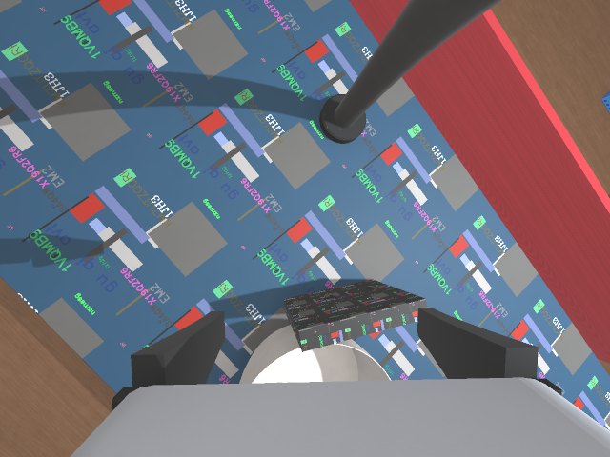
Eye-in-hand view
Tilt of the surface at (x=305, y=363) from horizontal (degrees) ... 0 deg
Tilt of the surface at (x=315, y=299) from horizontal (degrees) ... 90 deg
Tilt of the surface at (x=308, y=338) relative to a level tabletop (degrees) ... 0 deg
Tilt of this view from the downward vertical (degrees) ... 12 deg
